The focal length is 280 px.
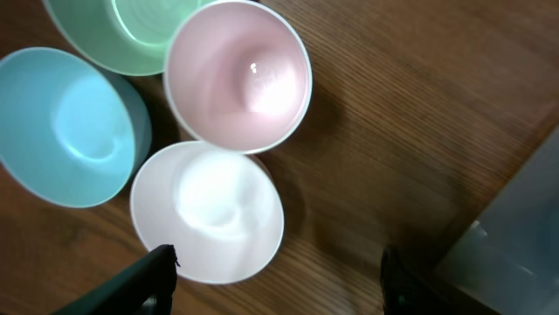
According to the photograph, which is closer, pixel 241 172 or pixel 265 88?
pixel 265 88

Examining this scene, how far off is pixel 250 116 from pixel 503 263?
0.830ft

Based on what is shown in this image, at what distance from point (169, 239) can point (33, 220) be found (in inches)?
6.72

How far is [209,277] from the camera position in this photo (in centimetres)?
23.5

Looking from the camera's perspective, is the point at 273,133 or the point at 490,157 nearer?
the point at 273,133

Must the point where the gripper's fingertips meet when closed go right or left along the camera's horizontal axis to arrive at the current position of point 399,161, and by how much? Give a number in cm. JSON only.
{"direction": "right", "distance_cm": 9.9}

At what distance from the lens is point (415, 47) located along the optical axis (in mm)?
208

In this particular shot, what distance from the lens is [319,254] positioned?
10.43 inches

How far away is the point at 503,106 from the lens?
0.696 feet

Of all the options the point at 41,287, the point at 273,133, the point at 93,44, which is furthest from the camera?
the point at 41,287

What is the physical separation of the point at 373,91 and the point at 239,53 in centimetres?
10.6

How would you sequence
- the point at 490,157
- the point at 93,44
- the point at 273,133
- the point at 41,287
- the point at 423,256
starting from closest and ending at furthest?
the point at 273,133 < the point at 93,44 < the point at 490,157 < the point at 423,256 < the point at 41,287

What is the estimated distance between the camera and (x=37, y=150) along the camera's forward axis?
0.775 ft

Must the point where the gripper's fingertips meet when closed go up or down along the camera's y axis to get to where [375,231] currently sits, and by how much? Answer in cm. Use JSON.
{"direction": "down", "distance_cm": 3.2}

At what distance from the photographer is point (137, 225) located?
221 mm

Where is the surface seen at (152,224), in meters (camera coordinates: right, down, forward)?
(-0.107, 0.055, 0.235)

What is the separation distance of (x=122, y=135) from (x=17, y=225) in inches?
6.80

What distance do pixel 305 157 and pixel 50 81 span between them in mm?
218

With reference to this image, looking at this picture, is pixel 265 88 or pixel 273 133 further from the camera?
pixel 265 88

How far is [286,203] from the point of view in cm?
25.5

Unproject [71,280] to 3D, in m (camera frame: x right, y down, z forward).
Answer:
(-0.233, 0.136, 0.312)

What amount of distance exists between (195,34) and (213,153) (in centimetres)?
11.2

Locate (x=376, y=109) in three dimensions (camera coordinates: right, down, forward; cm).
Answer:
(7.5, -3.8, 22.4)

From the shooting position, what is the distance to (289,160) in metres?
0.244

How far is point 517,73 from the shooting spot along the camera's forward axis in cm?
20.5

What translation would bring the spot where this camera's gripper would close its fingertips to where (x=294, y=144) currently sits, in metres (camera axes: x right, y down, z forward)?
(0.013, -0.045, 0.144)

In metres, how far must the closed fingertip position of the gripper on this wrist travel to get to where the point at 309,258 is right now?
0.185
